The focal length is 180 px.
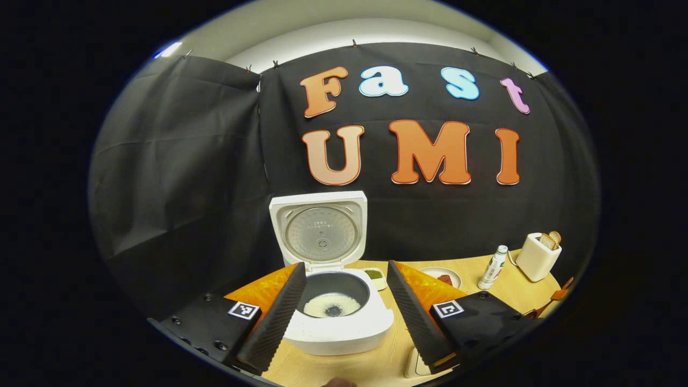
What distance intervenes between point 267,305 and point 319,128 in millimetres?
870

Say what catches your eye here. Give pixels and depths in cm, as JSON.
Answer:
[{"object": "white rice cooker", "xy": [344, 322], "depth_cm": 25.5}]

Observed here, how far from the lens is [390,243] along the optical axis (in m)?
0.77

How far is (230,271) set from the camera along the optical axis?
66.0cm

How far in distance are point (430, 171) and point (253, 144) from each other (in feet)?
3.04

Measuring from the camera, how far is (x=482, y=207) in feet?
1.78

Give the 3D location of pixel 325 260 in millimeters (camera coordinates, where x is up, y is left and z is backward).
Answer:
(-225, 51, -475)

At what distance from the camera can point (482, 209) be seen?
0.54 m

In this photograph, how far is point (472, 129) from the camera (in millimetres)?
516

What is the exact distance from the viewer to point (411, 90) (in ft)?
1.98

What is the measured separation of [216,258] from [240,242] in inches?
7.03

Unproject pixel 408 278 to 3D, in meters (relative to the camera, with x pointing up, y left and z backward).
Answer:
(-0.070, -0.048, -0.106)

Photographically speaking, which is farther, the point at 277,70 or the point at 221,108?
the point at 277,70

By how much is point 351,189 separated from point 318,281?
496 mm

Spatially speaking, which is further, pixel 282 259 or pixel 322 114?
pixel 282 259

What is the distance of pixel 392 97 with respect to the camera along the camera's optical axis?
645mm

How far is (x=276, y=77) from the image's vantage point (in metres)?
0.79
